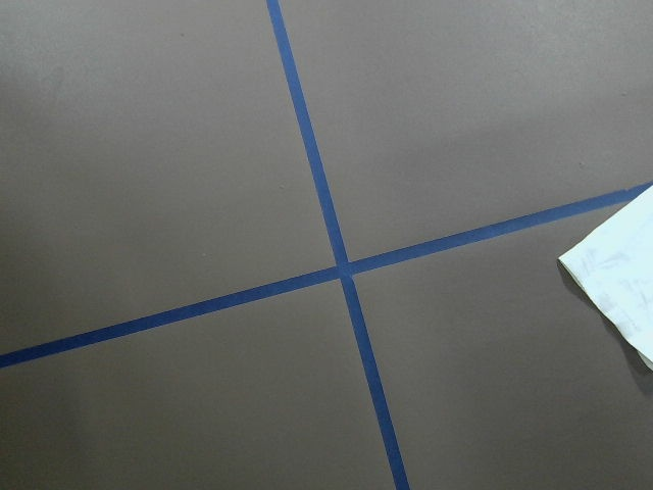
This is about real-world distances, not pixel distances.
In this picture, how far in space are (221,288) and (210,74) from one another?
0.18 m

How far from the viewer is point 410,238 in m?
0.38

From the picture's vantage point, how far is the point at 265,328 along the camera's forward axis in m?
0.37

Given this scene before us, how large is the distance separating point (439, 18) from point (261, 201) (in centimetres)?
21.6

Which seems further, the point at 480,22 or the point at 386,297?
the point at 480,22

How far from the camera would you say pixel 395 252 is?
378mm

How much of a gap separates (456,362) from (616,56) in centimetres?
28.6

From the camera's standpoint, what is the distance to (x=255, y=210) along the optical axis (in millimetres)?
387

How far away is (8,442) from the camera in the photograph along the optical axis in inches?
14.55

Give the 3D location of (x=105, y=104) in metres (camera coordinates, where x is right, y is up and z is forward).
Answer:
(-0.188, 0.122, 0.403)

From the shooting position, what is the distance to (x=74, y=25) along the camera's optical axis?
413mm

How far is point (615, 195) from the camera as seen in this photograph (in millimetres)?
377

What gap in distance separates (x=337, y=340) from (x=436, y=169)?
15.8 cm

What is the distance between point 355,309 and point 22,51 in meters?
0.36

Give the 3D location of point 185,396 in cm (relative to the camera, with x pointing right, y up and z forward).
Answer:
(-11.0, -11.6, 36.9)

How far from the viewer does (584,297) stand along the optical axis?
368 mm

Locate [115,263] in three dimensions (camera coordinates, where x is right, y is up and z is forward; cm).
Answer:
(-17.1, -1.3, 38.5)

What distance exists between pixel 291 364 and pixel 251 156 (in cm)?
17.2

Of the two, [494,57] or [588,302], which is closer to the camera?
[588,302]

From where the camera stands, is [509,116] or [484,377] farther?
[509,116]

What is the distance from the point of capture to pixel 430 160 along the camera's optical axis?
38.7 centimetres
